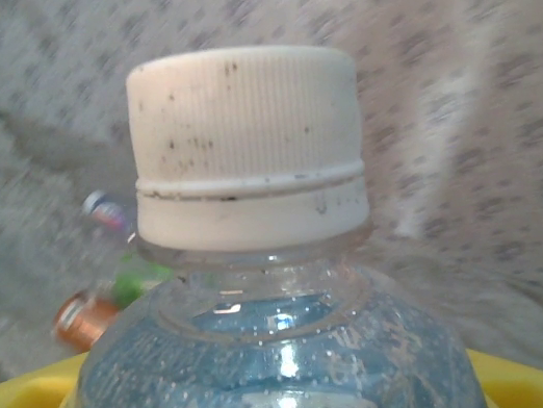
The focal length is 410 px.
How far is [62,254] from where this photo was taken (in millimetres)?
575

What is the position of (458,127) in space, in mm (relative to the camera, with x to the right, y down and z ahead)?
(246, -101, 532)

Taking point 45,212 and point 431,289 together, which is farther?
point 45,212

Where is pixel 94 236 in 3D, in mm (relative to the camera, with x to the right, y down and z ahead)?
(-264, 49, 604)

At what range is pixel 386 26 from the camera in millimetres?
489

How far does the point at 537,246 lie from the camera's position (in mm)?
596

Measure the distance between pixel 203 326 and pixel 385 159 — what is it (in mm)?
556

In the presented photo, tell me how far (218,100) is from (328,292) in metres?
0.045

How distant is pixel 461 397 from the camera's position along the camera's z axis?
0.221ft

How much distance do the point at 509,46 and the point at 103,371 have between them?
53.0 centimetres

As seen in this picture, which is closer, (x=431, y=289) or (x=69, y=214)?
(x=431, y=289)

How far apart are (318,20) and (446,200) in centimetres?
31.6

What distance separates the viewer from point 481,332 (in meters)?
0.541

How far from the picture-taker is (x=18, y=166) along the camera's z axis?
0.707 meters

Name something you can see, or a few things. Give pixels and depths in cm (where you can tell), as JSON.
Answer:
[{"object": "white cap", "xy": [248, 159], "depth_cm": 7.5}, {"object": "clear plastic bottle", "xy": [274, 374]}]

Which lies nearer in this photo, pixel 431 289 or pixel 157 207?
pixel 157 207

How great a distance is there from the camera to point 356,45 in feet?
1.689

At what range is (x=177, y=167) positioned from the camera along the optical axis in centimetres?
7.8
